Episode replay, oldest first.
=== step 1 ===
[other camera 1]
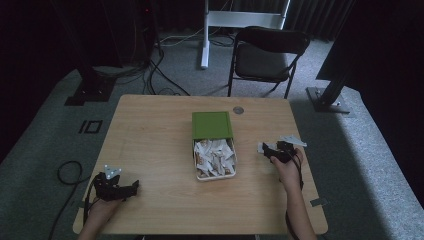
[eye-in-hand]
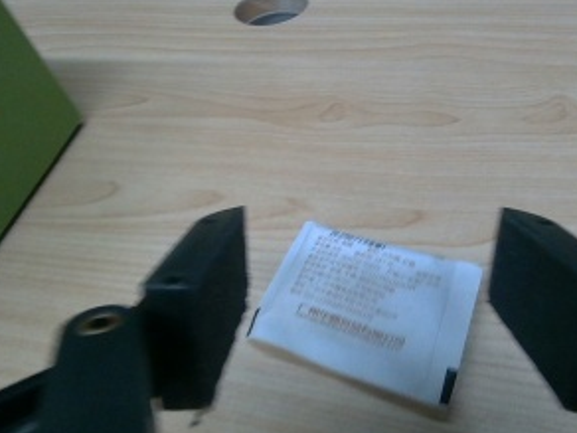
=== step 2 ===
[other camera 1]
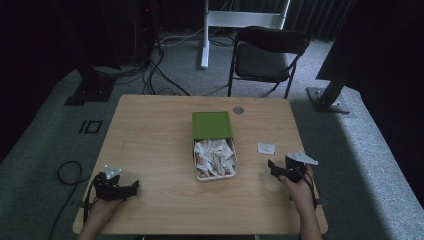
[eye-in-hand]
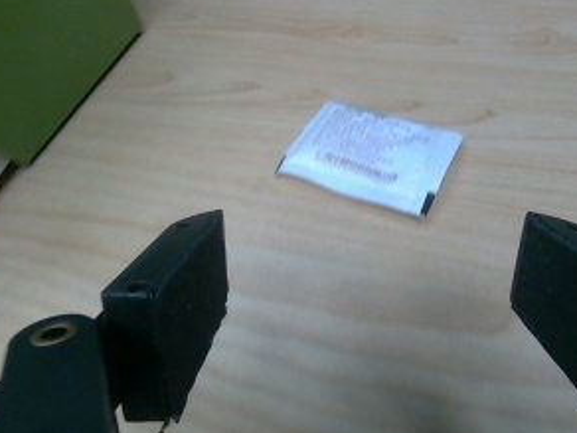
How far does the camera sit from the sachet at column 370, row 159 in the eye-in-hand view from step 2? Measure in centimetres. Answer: 17.8 cm
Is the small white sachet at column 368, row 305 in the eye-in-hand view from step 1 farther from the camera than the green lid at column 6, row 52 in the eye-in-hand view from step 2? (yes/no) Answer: no
